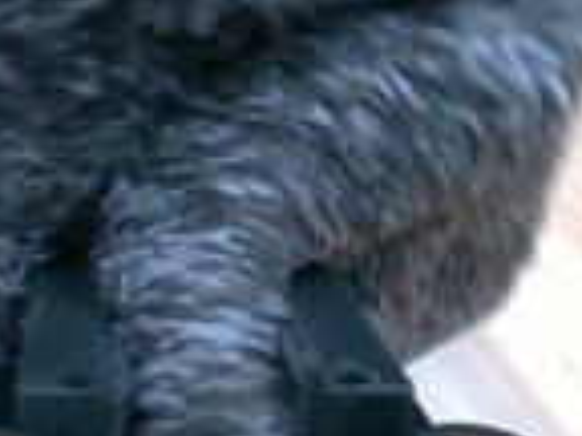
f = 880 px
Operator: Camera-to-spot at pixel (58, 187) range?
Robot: Approximately 8.7 cm
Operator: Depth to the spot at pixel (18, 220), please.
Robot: Approximately 8.6 cm
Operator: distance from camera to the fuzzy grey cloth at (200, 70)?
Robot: Approximately 8.9 cm
